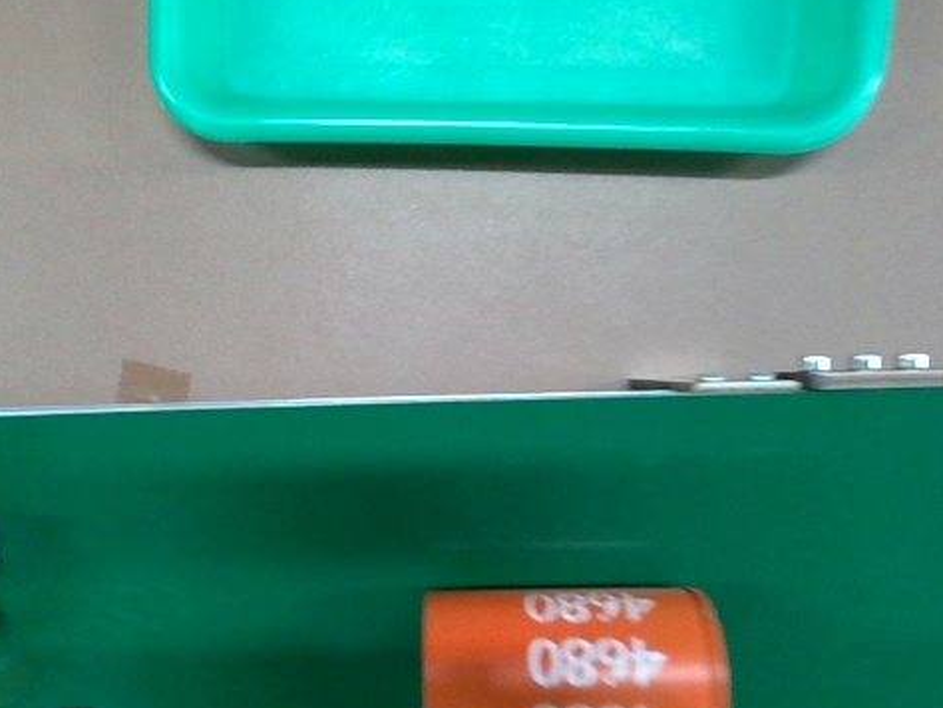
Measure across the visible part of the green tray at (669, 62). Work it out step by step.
Actual size ≈ 25.2 cm
Edge pixels: (150, 63), (886, 63)
Size in pixels = 886 - 150 = 736 px
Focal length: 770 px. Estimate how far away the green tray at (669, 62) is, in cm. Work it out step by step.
Depth = focal length × actual size / size in pixels = 770 × 25.2 / 736 = 26.4 cm
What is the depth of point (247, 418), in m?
0.239
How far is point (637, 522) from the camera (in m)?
0.234
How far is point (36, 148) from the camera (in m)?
0.304
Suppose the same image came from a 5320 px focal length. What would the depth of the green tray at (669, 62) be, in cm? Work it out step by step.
Depth = focal length × actual size / size in pixels = 5320 × 25.2 / 736 = 182.2 cm
